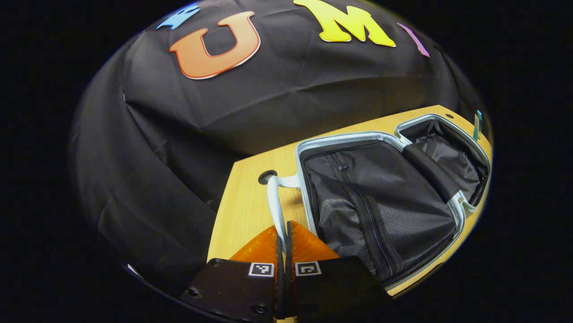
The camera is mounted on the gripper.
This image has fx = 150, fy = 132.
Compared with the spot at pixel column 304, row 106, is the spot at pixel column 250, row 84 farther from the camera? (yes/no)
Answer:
No.
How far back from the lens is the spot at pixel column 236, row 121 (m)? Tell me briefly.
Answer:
Around 0.38 m.
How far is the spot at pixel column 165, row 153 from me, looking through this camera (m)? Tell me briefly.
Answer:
That's 0.36 m.
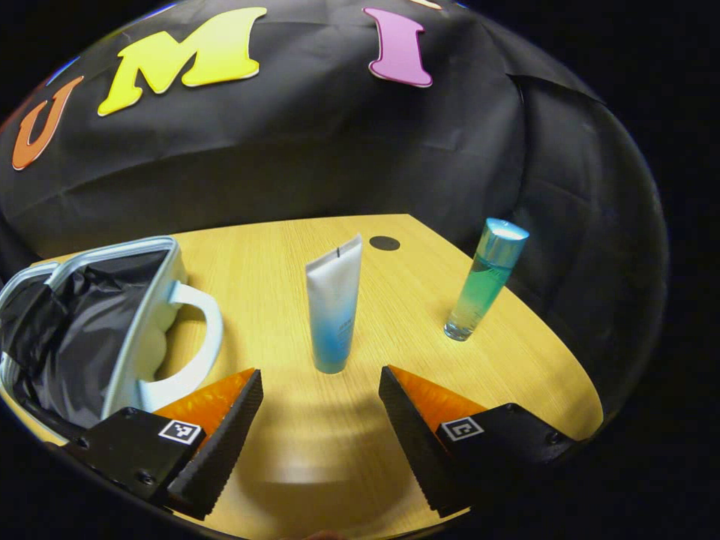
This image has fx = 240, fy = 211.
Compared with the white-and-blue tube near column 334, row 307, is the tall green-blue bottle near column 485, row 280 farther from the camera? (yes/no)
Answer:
Yes.
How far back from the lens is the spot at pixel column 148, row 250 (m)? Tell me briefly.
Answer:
Around 0.21 m.
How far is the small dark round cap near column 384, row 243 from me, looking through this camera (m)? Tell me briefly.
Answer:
That's 0.40 m.
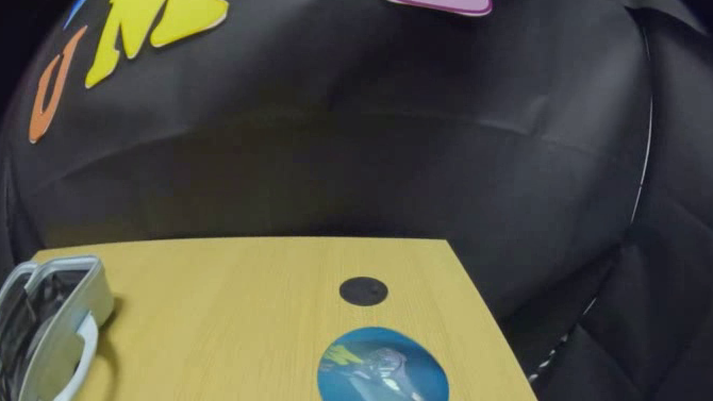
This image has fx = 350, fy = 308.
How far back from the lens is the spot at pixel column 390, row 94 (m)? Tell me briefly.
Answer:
Around 0.53 m.
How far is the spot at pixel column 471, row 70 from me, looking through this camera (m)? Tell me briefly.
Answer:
That's 0.52 m.
